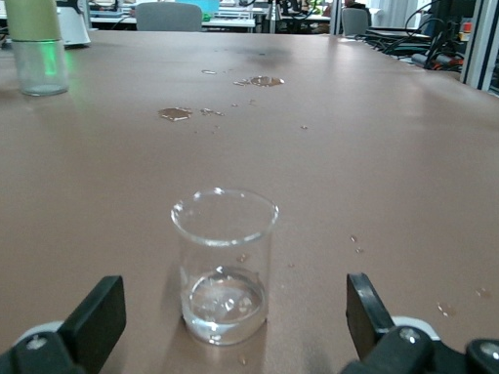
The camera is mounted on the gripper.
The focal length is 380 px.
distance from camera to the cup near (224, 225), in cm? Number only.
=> 18.3
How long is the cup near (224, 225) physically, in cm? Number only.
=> 7.4
